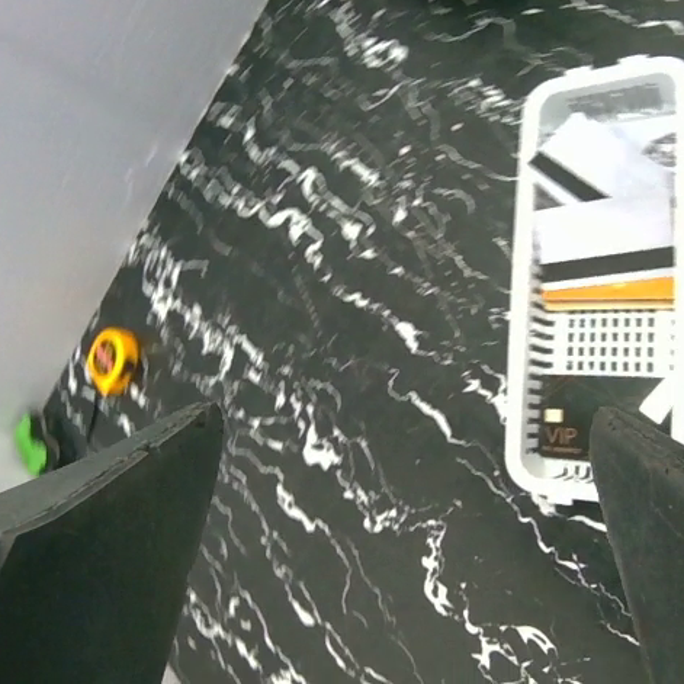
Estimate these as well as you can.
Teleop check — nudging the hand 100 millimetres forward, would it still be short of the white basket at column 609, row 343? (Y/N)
Y

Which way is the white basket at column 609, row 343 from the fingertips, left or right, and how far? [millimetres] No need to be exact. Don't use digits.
Right by one hundred thirty-two millimetres

